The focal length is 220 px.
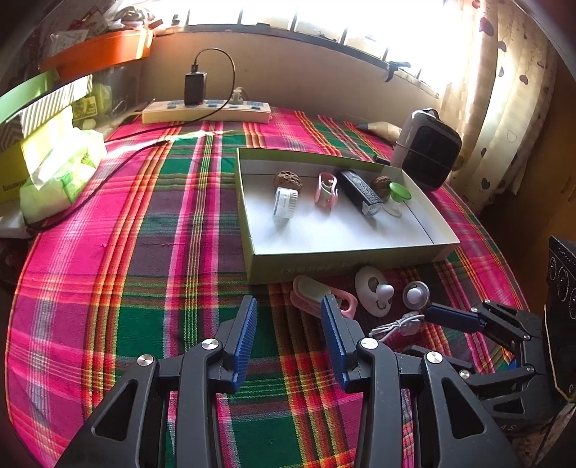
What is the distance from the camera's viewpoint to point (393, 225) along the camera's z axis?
0.809 feet

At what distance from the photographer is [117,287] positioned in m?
0.13

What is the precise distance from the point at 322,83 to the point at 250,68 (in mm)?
197

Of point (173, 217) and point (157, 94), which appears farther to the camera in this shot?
point (157, 94)

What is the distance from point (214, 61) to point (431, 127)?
1.690 ft

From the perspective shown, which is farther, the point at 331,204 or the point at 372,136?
the point at 372,136

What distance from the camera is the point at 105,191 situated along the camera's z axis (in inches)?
7.22

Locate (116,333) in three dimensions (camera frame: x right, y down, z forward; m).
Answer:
(-0.117, 0.061, 0.109)

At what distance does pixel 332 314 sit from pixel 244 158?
0.633ft

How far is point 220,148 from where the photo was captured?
0.910 ft

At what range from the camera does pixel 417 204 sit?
0.880 ft

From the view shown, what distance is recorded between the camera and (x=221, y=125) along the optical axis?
0.34m

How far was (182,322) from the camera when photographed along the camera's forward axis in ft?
0.42

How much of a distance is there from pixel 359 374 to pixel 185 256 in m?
0.15

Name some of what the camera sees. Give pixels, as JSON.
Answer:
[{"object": "loose pink clip", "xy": [317, 297]}]

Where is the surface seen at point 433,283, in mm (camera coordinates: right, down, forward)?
(159, 42, 202)

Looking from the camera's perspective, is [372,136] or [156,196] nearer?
[156,196]

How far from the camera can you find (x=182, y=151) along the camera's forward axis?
0.850ft
